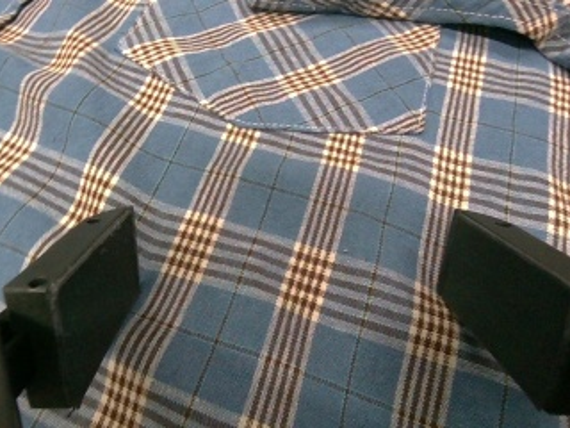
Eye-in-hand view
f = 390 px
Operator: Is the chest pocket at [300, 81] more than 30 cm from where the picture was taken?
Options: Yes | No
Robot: No
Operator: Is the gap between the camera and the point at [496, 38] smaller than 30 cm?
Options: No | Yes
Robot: Yes
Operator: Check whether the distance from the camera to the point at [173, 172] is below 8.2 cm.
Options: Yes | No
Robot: No
